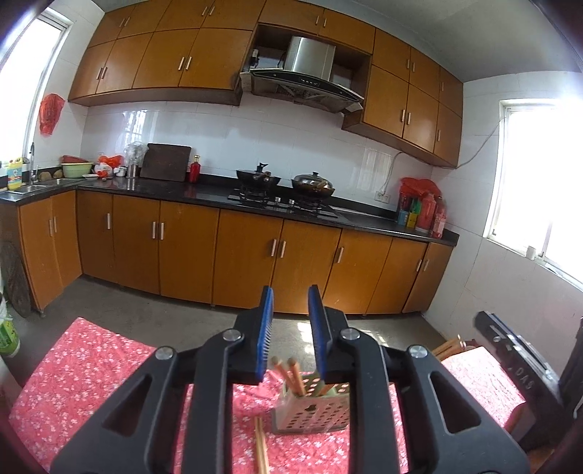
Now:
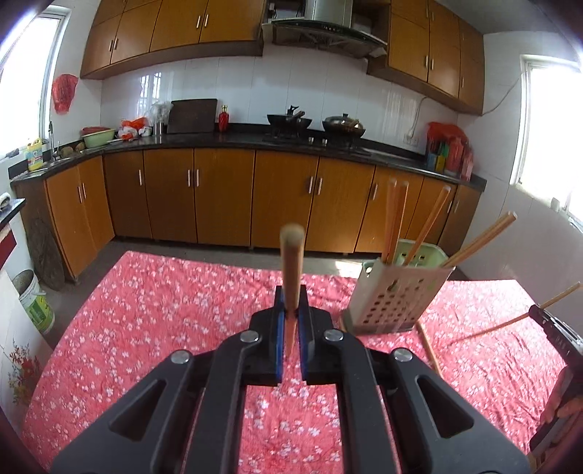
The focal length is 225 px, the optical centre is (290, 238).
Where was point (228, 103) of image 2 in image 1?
[201, 153]
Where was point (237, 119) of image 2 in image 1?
[209, 170]
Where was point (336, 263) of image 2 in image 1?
[298, 325]
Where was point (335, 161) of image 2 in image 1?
[299, 224]
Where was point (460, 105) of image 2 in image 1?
[434, 160]
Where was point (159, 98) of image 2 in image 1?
[139, 135]
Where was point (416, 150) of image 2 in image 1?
[387, 207]
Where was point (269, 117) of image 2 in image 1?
[237, 172]
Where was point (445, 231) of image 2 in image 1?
[413, 290]
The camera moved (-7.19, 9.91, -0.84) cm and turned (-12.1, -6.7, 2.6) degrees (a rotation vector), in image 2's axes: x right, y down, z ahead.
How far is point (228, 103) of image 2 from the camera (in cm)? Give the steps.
Match in image 1: (201, 153)
Lens distortion: too large to triangulate
Estimated depth ≈ 152.4 cm
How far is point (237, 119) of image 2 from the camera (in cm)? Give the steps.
Match in image 1: (209, 170)
Lens distortion: too large to triangulate
Estimated depth ≈ 159.6 cm
